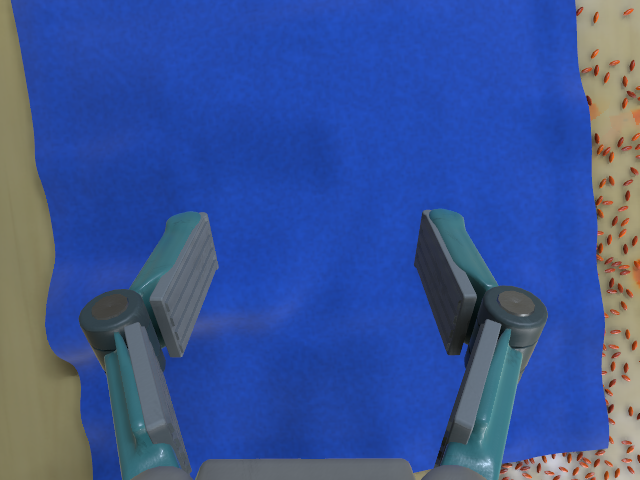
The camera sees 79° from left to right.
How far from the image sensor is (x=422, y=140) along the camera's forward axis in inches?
7.82

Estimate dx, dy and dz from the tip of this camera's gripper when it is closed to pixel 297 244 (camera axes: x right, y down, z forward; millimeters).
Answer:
(-10, -2, 64)

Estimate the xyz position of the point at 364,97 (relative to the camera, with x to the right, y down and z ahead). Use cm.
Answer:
(2.3, -7.2, 19.7)

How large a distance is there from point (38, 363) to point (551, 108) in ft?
0.99

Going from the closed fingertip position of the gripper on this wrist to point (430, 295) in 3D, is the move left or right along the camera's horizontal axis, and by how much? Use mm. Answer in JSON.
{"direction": "right", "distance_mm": 38}

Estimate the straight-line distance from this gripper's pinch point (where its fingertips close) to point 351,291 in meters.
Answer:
0.07

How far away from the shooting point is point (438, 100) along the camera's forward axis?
0.645ft

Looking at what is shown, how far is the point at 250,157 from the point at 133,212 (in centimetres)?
6.8

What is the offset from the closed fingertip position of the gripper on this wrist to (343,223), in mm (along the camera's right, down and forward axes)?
(14, -13, 65)

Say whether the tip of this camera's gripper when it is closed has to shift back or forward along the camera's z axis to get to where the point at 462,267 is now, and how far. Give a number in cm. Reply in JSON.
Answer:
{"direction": "back", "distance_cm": 2.8}

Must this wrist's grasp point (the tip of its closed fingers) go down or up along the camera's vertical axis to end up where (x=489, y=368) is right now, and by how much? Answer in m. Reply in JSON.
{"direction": "down", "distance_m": 0.023}

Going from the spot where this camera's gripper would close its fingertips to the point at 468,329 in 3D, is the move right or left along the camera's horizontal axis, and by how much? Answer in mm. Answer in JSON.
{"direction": "right", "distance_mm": 45}

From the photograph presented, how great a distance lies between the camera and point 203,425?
8.26 inches

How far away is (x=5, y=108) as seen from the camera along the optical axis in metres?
0.20

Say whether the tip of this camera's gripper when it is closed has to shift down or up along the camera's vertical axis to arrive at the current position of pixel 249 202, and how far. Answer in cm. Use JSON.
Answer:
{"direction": "up", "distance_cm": 2.3}

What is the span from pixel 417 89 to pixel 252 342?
15.6 cm

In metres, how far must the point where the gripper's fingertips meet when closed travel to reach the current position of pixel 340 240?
0.07

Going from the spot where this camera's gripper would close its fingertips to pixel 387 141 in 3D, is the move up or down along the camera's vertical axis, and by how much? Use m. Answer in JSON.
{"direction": "up", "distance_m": 0.054}

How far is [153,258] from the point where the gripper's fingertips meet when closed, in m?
0.05

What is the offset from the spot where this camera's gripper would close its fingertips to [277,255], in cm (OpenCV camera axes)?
(-2.0, 0.4, 6.3)
